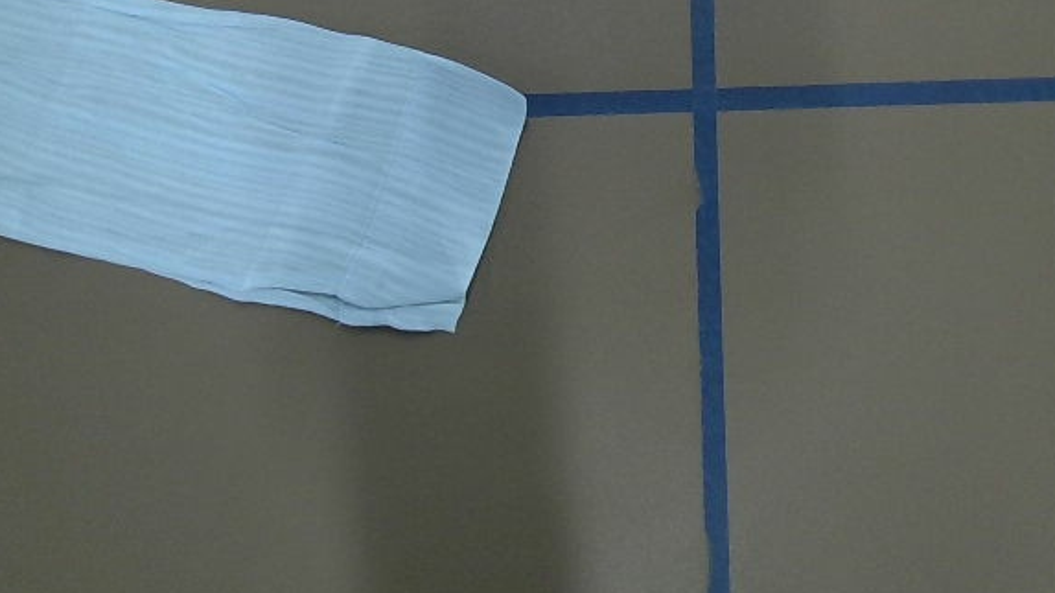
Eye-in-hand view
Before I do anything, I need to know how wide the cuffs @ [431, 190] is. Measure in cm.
5.1 centimeters
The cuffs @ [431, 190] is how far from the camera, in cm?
36.2 centimeters
